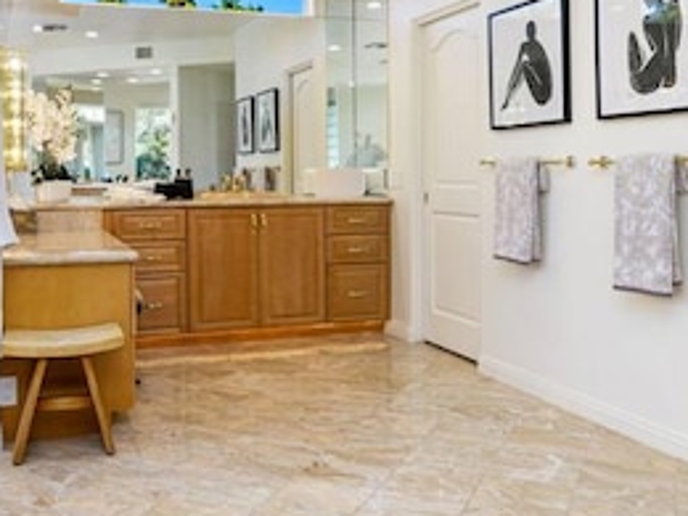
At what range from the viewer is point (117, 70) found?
6.52 metres

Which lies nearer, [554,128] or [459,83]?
[554,128]

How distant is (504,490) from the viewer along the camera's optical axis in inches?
110

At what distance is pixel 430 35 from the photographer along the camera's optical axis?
186 inches

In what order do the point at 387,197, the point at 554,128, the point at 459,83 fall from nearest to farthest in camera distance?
1. the point at 554,128
2. the point at 459,83
3. the point at 387,197

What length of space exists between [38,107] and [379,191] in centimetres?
237

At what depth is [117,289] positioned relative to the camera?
324cm

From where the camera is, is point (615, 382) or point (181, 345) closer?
point (615, 382)

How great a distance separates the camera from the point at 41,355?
2.87m

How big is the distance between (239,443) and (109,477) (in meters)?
0.57

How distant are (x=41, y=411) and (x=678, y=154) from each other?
8.48ft

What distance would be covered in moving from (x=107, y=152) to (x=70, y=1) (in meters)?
1.90

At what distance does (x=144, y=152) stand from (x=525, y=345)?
4.11 m

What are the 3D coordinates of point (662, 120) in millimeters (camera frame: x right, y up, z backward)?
(1172, 523, -3030)

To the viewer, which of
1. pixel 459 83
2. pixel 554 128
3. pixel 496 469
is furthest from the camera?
pixel 459 83

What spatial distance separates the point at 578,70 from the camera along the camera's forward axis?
343cm

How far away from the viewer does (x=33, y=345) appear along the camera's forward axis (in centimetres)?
288

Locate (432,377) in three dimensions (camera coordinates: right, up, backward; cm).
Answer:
(44, -60, -426)

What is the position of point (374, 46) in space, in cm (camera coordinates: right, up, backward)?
(20, 148, -544)

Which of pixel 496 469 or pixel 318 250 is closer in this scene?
pixel 496 469

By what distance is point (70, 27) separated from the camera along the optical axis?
5.96 meters

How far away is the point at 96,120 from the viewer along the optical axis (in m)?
6.68

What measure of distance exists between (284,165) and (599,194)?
11.1 feet
